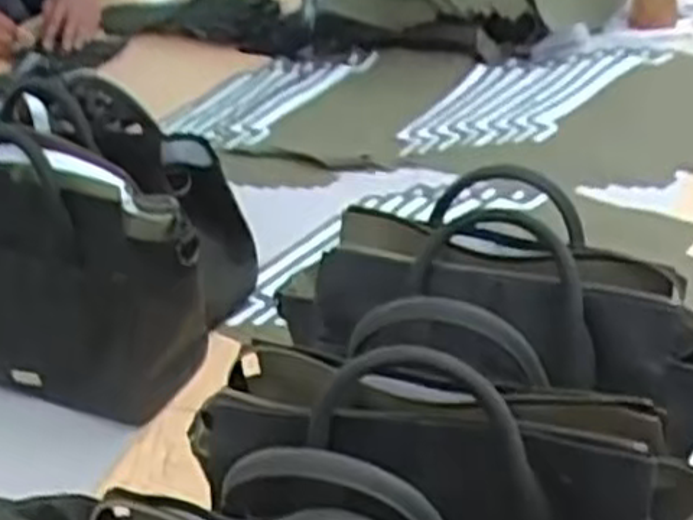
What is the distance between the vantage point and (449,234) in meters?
0.660

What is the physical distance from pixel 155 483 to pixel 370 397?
0.287 m

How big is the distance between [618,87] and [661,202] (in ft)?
0.919

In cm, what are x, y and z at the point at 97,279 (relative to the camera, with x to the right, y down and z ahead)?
(-19.1, 1.5, 74.6)

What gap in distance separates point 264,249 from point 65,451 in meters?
0.444

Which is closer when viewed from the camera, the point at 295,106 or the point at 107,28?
the point at 295,106

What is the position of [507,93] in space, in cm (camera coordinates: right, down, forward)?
(20.4, -21.1, 127.0)

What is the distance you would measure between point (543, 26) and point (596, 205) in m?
0.437

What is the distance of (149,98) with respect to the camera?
154.5 cm

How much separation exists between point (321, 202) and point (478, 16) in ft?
1.276

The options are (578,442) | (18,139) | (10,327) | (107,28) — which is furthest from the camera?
(107,28)

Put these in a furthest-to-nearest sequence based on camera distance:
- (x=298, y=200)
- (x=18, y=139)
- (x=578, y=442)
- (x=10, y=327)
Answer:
(x=298, y=200), (x=10, y=327), (x=18, y=139), (x=578, y=442)

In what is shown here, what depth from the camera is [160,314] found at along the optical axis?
0.759m

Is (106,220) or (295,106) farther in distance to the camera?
(295,106)

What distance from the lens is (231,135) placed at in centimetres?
127.4

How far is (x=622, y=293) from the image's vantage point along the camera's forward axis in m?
0.606

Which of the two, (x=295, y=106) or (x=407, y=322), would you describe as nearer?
(x=407, y=322)

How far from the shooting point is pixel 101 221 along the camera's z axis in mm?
736

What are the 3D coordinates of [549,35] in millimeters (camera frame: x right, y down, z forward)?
(290, -322, 1441)

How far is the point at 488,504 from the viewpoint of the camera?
0.509m

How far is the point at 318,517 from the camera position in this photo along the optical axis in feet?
1.351

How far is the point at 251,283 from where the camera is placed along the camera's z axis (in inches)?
38.10

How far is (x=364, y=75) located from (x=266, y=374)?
830mm
